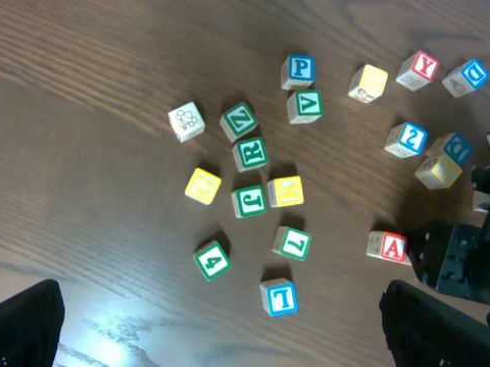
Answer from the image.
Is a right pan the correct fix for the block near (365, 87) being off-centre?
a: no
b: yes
b
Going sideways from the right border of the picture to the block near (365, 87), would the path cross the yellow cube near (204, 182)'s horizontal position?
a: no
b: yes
a
